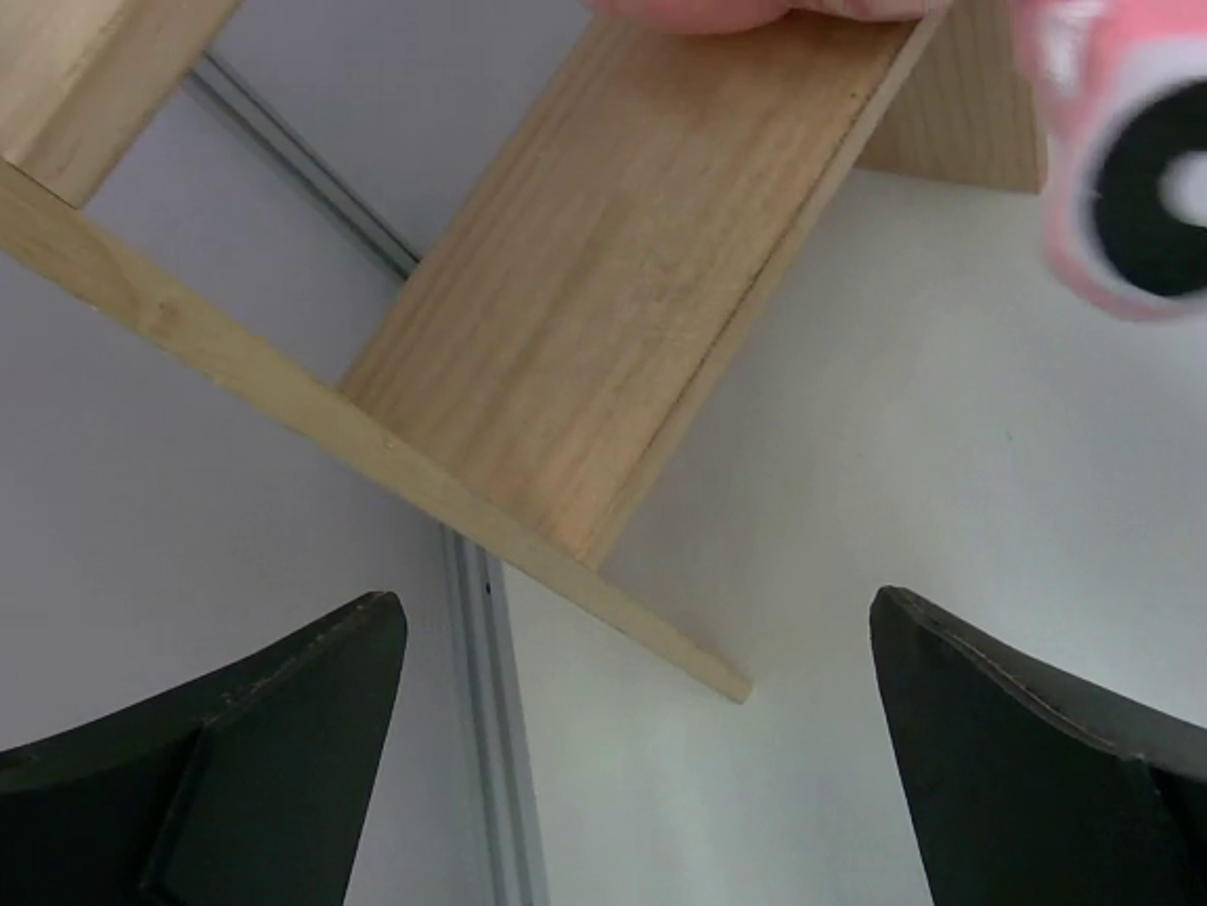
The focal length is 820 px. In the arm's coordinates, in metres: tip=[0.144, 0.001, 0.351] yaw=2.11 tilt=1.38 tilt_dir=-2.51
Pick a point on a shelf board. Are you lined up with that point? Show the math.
Shelf board: pixel (57, 82)
Going straight down, the gripper lands at: (934, 824)
Offset right in the picture ≈ -0.074 m
Offset up in the picture ≈ 0.086 m
Picture right, in the arm's axes = (cos(yaw), sin(yaw)) = (cos(2.11), sin(2.11)) = (-0.513, 0.858)
Picture up, in the arm's axes = (-sin(yaw), cos(yaw)) = (-0.858, -0.513)
Move = offset right * picture right + offset up * picture up = -0.074 * (-0.513, 0.858) + 0.086 * (-0.858, -0.513) = (-0.036, -0.108) m
Goal = tip + move = (0.144, 0.001) + (-0.036, -0.108) = (0.108, -0.107) m
Distance to move = sqrt((-0.036)^2 + (-0.108)^2) = 0.114 m
Lined up (within 0.02 m)? 0.114 >= 0.02, so no
